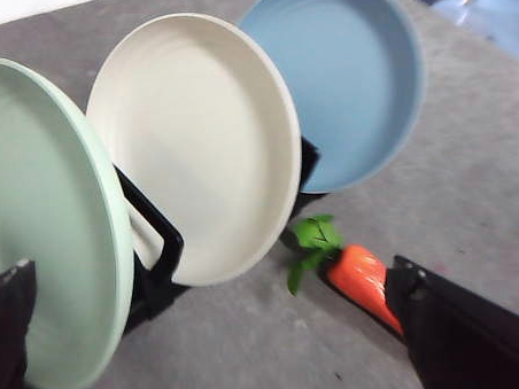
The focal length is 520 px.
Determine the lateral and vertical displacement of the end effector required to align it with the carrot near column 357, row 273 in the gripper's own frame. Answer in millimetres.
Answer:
119mm to the right / 161mm down
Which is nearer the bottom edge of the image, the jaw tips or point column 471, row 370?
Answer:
Point column 471, row 370
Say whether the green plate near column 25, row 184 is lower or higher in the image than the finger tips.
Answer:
Higher
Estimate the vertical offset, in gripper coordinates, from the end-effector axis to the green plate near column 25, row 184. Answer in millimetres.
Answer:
60mm down
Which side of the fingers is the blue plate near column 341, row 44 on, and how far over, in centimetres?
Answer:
12.0cm to the right
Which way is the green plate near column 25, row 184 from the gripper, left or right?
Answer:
Left
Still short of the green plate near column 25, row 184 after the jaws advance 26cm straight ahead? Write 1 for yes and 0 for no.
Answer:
0
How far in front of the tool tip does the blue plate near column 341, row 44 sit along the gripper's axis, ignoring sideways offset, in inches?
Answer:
15.2in
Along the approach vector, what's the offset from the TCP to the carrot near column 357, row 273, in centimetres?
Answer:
26.2cm
